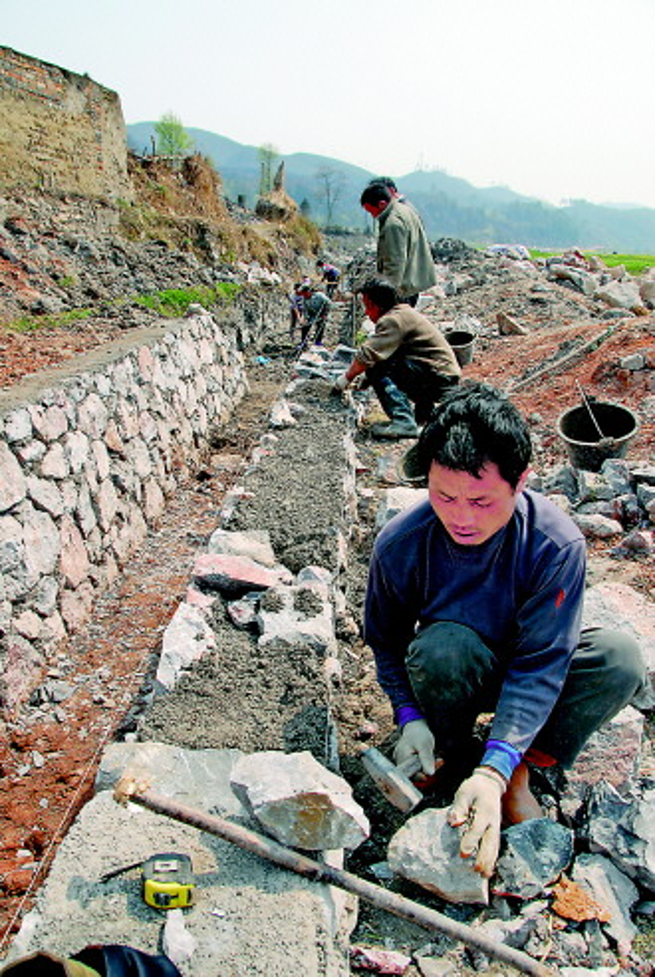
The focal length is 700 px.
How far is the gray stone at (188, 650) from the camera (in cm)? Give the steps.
Opposite edges: (202, 611), (158, 687)
Real size ≈ 35.5 cm
Size in pixels = √((202 - 158)² + (687 - 611)²) = 88 px
Depth = focal length × real size / size in pixels = 700 × 35.5 / 88 = 282.4 cm
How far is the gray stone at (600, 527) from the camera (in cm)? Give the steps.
Opposite edges: (578, 527), (622, 527)
Real size ≈ 27.0 cm
Size in pixels = 622 - 578 = 44 px
Depth = focal length × real size / size in pixels = 700 × 27.0 / 44 = 429.5 cm
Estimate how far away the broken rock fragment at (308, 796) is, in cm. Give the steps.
Opposite edges: (240, 756), (357, 847)
Real size ≈ 38.3 cm
Size in pixels = √((357 - 240)² + (847 - 756)²) = 148 px
Depth = focal length × real size / size in pixels = 700 × 38.3 / 148 = 181.1 cm
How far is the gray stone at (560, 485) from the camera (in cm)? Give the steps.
Opposite edges: (569, 464), (569, 501)
Real size ≈ 27.3 cm
Size in pixels = 501 - 464 = 37 px
Depth = focal length × real size / size in pixels = 700 × 27.3 / 37 = 516.5 cm
